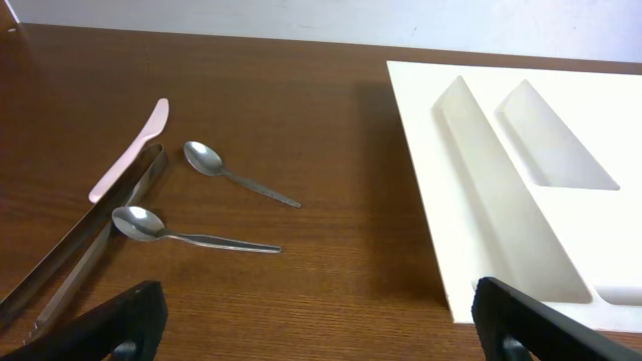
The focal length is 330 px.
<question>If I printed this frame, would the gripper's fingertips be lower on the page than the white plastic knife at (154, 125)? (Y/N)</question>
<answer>Y</answer>
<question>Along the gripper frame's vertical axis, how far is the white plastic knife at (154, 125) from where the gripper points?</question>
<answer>down 3.7 centimetres</answer>
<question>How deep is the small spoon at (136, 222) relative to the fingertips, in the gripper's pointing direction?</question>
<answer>approx. 15.2 centimetres</answer>
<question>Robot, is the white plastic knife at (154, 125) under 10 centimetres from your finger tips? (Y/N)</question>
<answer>N</answer>
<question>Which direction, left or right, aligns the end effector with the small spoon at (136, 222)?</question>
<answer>left</answer>
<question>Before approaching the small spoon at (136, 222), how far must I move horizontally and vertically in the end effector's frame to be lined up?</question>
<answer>left 15.2 centimetres / down 7.5 centimetres</answer>
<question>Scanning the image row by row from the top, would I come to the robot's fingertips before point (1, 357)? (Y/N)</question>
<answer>Y</answer>
